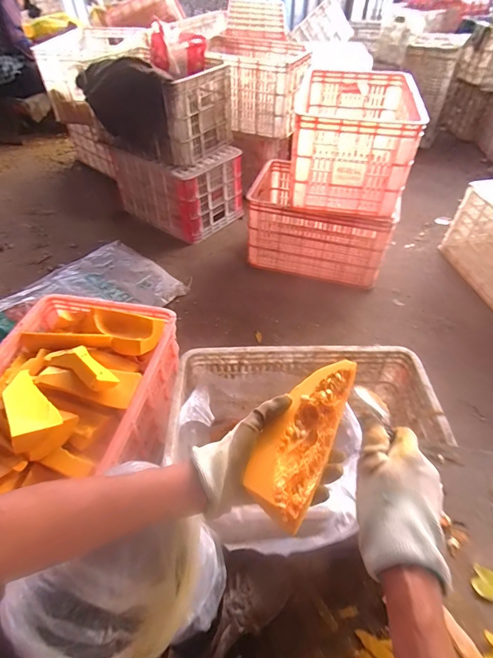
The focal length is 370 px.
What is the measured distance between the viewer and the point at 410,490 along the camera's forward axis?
1.013ft

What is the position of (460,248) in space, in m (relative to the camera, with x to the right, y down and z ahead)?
(0.856, -0.322, 1.482)

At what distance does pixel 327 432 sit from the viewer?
1.467ft

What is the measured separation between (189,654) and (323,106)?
1669mm

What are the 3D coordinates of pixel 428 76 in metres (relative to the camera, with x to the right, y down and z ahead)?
(1.052, -1.457, 2.136)

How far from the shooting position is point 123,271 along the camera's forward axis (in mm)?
1438

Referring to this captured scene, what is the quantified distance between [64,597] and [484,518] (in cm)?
52.6

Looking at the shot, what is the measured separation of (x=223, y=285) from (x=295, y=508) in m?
1.09

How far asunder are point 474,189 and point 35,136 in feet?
7.85

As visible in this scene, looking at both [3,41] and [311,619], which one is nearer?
[311,619]

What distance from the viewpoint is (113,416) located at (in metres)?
0.72

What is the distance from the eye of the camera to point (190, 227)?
153.8cm

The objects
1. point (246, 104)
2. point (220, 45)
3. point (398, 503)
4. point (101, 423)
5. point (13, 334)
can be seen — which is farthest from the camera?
point (220, 45)

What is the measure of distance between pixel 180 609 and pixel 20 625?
0.17m

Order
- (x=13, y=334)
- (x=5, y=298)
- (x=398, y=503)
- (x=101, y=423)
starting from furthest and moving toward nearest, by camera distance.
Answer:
1. (x=5, y=298)
2. (x=13, y=334)
3. (x=101, y=423)
4. (x=398, y=503)

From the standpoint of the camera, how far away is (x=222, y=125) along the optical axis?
4.656ft

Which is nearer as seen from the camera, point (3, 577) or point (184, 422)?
point (3, 577)

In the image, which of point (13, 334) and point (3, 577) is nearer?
point (3, 577)

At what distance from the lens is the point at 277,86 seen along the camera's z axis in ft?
4.88

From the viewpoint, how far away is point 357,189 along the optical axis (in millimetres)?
1130

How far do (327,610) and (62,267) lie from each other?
53.93 inches

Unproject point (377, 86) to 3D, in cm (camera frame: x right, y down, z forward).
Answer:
(47.5, -87.8, 134.0)

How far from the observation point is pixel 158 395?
0.88 m
